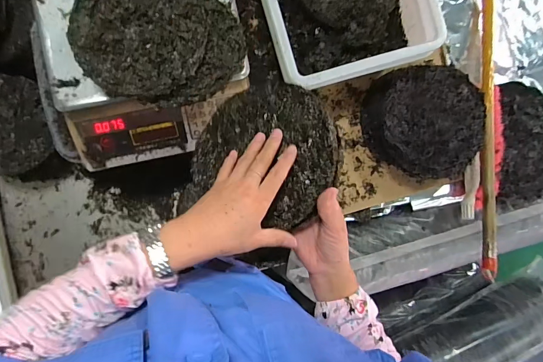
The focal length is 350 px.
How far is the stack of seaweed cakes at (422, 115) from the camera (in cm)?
69.5
